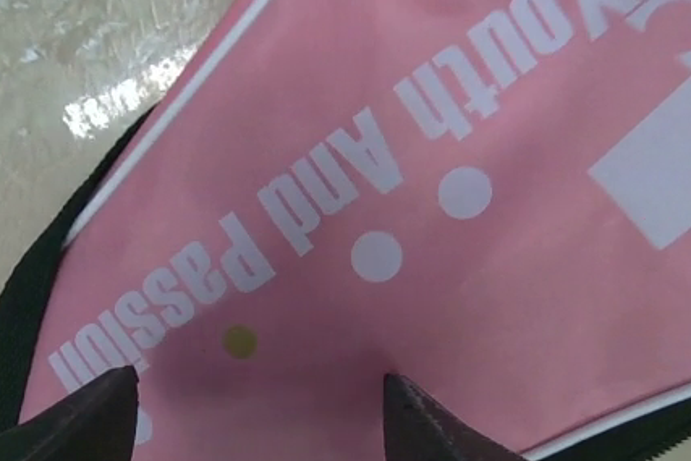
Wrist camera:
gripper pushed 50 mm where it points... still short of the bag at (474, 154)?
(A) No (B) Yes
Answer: A
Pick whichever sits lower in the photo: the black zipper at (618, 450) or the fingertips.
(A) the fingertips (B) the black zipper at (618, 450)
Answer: B
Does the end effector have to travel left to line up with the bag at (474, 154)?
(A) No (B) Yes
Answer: A
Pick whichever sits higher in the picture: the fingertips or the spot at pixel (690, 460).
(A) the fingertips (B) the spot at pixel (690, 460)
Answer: A
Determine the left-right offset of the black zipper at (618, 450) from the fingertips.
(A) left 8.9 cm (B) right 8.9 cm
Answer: B
